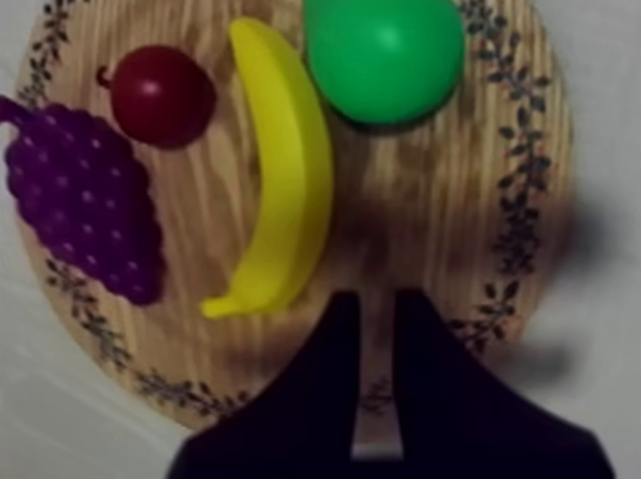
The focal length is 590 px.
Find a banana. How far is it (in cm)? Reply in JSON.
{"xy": [294, 145], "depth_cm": 26.4}
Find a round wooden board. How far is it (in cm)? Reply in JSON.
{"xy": [454, 184], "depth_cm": 29.2}
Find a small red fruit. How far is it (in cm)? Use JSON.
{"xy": [162, 87], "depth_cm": 26.7}
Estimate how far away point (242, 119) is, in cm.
30.9
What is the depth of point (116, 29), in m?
0.311
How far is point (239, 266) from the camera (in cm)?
28.8
